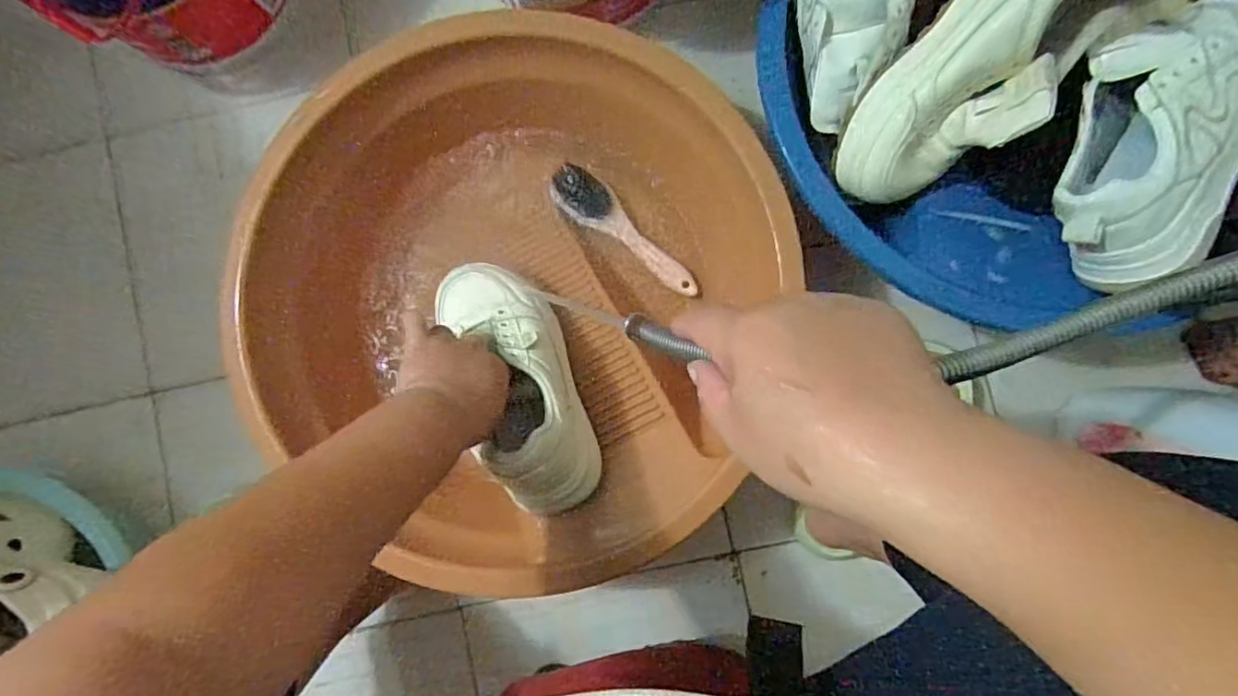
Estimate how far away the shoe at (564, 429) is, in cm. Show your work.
Edge pixels: (476, 262), (557, 514)
Actual size across the view ≈ 22.9 cm
Size in the image = √((557 - 476)² + (514 - 262)²) = 265 px
Focal length ≈ 610 px
Distance from the camera = focal length · actual size / size in the image = 610 · 22.9 / 265 = 52.7 cm
